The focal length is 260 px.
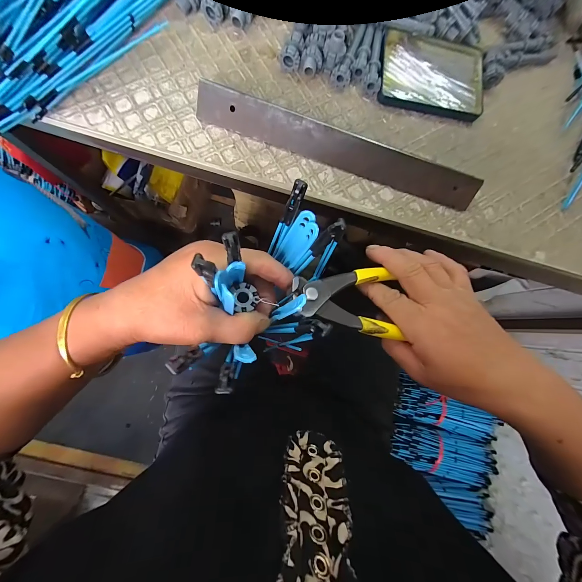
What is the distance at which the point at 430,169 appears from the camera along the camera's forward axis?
0.283 meters

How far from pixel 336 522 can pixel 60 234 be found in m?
0.494

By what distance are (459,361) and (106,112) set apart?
402 millimetres

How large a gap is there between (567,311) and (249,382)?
75.5cm

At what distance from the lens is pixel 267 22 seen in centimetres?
30.6

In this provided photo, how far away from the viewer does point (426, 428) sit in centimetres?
67.3

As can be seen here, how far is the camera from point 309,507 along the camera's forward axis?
0.172 meters

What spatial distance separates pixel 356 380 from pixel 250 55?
0.450 m

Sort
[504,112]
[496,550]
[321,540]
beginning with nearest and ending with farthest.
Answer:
[321,540] → [504,112] → [496,550]

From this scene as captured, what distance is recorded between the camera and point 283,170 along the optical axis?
28.6 centimetres

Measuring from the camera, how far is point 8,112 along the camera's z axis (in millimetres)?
240

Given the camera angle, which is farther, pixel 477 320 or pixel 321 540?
pixel 477 320

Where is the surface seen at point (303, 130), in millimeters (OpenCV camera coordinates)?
(14, -171, 275)

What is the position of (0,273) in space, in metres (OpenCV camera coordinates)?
(-0.325, -0.020, 0.290)

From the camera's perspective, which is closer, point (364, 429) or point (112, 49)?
point (112, 49)

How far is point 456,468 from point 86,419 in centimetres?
124.3

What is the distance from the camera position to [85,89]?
0.272 meters

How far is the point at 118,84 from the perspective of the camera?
27.8cm

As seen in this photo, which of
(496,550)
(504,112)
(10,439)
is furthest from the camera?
(496,550)

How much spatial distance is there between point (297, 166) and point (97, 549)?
0.337 metres

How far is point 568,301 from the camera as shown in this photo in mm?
610

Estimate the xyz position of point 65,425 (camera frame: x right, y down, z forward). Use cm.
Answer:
(-83.3, 49.5, 95.5)
